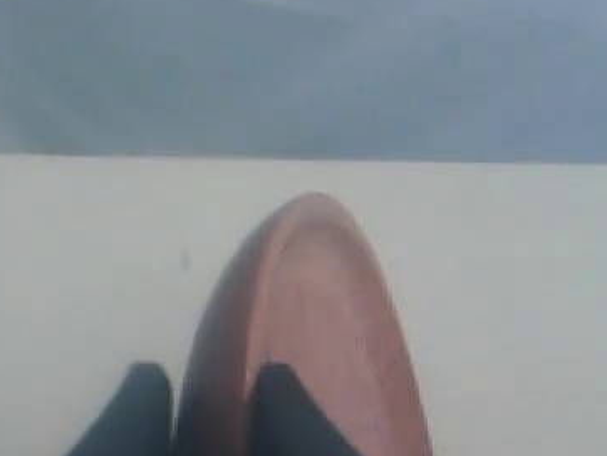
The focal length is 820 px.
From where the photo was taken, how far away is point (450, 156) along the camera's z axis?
100.7 cm

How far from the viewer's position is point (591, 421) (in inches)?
18.50

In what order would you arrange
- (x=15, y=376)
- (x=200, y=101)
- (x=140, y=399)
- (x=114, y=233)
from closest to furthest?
(x=140, y=399) < (x=15, y=376) < (x=114, y=233) < (x=200, y=101)

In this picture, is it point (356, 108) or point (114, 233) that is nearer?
point (114, 233)

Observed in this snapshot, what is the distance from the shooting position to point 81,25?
74.5 cm

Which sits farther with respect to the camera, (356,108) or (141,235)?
(356,108)

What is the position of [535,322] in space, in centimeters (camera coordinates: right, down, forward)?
(13.5, 5.5, 50.3)

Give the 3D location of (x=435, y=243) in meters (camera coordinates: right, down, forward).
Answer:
(0.080, 0.010, 0.517)

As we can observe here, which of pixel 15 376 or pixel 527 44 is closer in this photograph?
pixel 15 376

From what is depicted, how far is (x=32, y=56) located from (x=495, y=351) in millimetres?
510

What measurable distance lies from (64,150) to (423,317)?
51.4 centimetres

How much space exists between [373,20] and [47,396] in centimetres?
57.0

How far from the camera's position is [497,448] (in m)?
0.434

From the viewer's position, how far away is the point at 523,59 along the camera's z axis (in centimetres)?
90.6

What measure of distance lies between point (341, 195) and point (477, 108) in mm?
480

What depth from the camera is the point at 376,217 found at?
1.687 feet

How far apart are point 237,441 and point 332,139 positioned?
0.841 meters

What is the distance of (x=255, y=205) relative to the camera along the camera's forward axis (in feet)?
1.583

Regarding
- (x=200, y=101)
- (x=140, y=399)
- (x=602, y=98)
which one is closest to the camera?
(x=140, y=399)

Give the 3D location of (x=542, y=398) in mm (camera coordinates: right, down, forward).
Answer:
(128, 92, 468)

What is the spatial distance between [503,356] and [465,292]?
0.043 m

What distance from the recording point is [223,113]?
871 mm

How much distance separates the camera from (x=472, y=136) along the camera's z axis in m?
0.985
